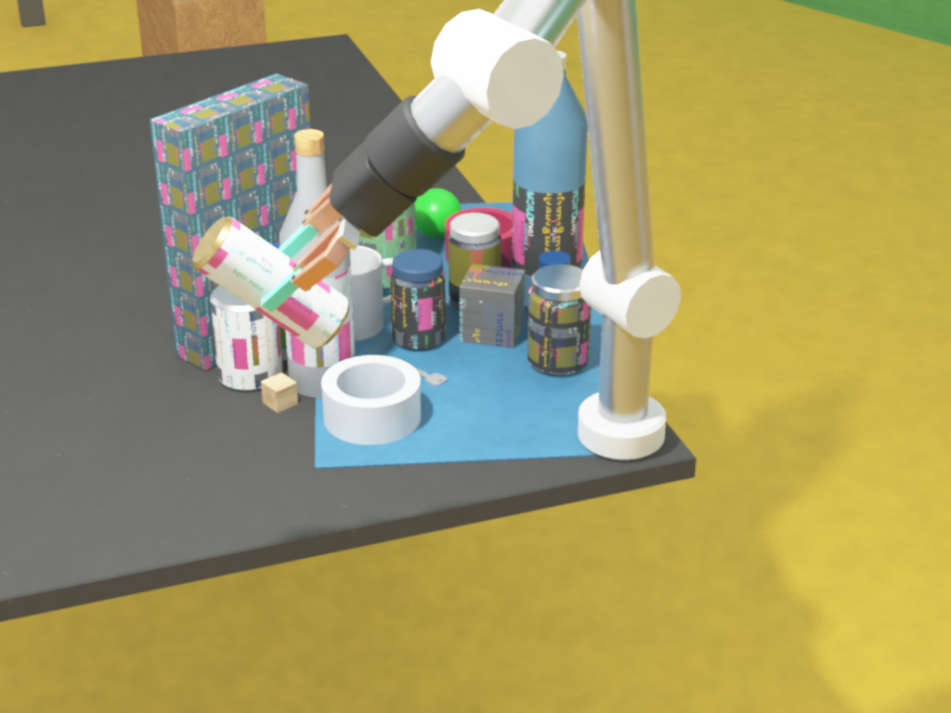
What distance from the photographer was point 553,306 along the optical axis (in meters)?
1.732

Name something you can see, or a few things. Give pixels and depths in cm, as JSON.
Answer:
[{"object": "bottle", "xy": [550, 184], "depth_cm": 183.8}, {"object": "ball", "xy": [435, 212], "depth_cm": 204.2}]

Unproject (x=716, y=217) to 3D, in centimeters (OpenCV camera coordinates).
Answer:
(58.9, -33.9, 378.7)

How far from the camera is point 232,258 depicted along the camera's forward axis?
4.229 ft

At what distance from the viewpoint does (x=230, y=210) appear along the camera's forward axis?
173.3cm

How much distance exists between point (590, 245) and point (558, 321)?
193.7 centimetres

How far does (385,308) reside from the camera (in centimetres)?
191.9

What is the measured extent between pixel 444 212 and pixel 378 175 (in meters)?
0.819

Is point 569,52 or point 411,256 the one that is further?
point 569,52

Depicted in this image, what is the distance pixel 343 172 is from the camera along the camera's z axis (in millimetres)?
1259

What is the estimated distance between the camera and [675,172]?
158.19 inches

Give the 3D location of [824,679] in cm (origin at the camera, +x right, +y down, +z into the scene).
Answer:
(53.8, 49.8, 239.0)

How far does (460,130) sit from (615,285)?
0.399 meters

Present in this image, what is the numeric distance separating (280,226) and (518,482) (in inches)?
17.24

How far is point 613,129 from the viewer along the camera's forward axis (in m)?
1.445

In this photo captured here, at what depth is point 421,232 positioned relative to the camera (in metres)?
2.072

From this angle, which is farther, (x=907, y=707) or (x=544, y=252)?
(x=907, y=707)

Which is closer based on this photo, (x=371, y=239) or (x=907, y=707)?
(x=371, y=239)
